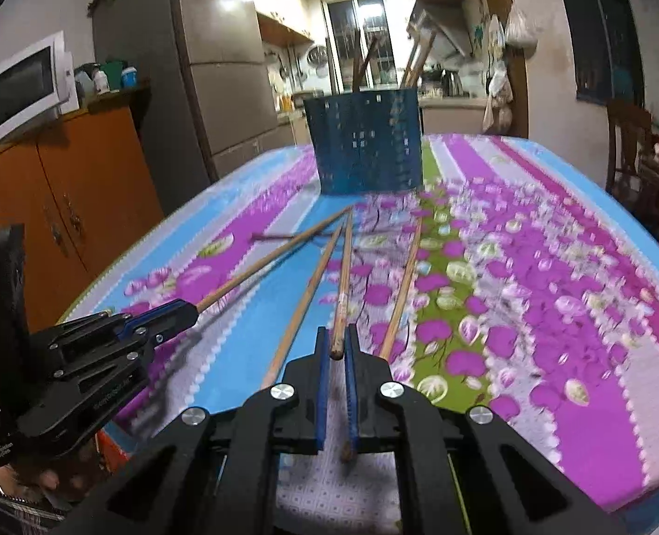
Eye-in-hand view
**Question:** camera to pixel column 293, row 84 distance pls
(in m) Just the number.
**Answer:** 2.938

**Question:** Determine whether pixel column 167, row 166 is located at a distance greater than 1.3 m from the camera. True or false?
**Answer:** false

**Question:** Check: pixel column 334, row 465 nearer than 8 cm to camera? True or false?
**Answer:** false

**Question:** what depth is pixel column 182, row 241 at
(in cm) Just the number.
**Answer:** 36.9

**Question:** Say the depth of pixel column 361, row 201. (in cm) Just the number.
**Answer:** 36.0

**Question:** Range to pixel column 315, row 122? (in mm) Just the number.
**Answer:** 341

